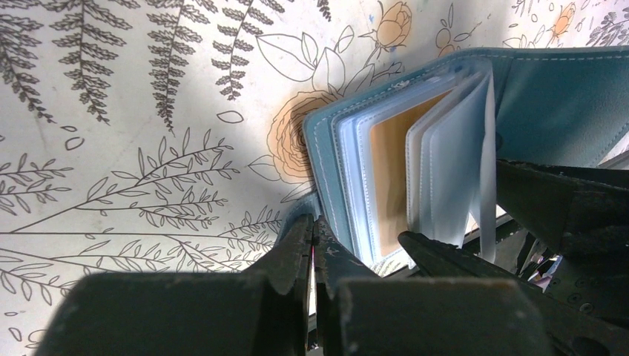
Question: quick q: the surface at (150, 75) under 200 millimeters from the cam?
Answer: yes

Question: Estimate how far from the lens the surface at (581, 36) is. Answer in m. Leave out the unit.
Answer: 0.21

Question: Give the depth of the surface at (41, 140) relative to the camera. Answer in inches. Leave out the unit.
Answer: 3

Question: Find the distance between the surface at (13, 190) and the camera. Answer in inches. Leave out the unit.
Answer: 3

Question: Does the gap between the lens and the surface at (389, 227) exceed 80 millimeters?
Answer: yes

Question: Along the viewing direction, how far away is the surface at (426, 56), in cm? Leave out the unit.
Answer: 15

